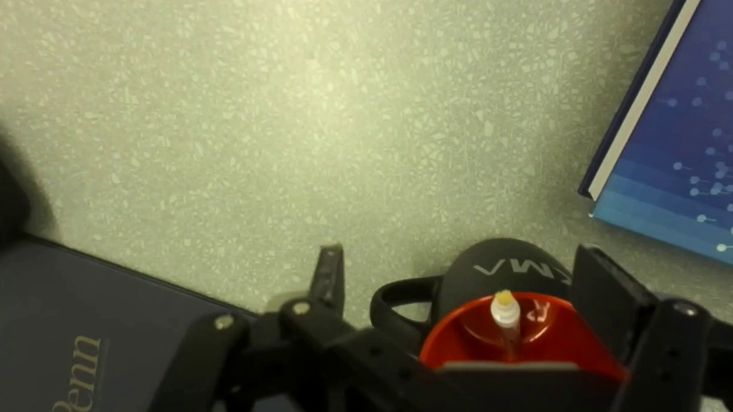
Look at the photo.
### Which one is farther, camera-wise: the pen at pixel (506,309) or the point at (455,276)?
The point at (455,276).

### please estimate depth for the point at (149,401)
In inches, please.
Roughly 13.7 in.

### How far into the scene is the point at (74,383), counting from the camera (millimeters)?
Roughly 359 mm.

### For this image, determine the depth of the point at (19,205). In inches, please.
Roughly 12.6 in.

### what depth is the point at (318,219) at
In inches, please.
Roughly 11.3 in.

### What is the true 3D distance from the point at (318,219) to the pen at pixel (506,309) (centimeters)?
Roughly 15.0 cm.

